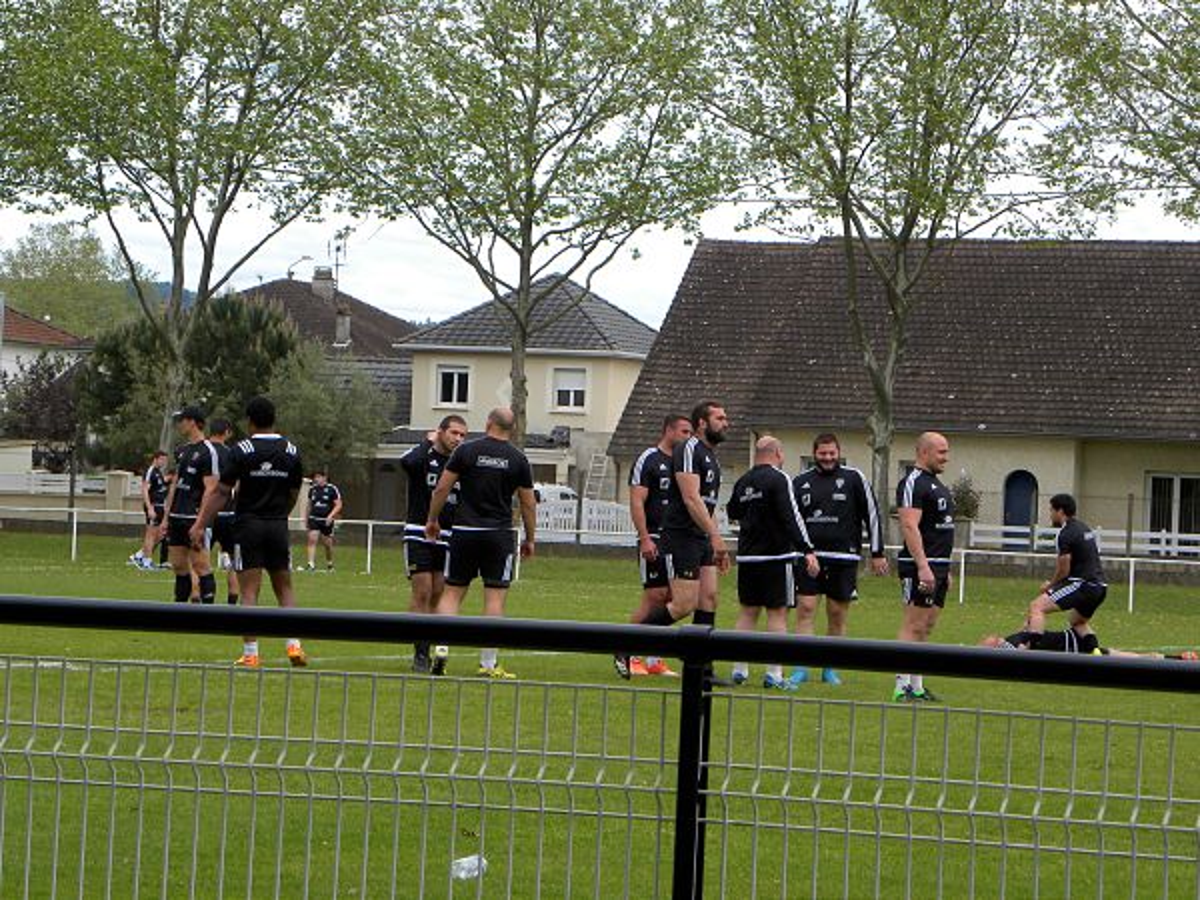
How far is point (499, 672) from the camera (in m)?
34.445
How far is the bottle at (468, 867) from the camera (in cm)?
1630.0
